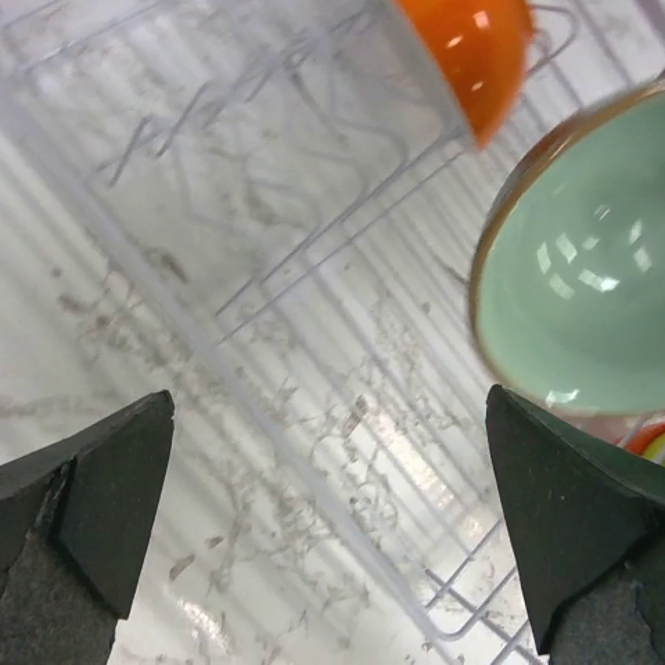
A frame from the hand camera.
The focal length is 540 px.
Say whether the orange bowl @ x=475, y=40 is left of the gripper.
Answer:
nope
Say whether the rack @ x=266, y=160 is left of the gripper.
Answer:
yep
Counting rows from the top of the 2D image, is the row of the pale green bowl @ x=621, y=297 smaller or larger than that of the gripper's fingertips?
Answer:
The row number is smaller for the pale green bowl @ x=621, y=297.
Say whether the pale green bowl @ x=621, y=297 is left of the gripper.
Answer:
nope
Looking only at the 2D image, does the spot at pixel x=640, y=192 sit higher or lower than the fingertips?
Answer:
In the 2D image, the spot at pixel x=640, y=192 appears higher than the fingertips.
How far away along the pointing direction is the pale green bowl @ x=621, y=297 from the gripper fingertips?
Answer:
5.5 cm.
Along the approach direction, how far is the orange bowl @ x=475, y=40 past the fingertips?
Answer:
The orange bowl @ x=475, y=40: 19.1 cm.
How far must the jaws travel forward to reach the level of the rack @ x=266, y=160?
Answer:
Approximately 21.2 cm.
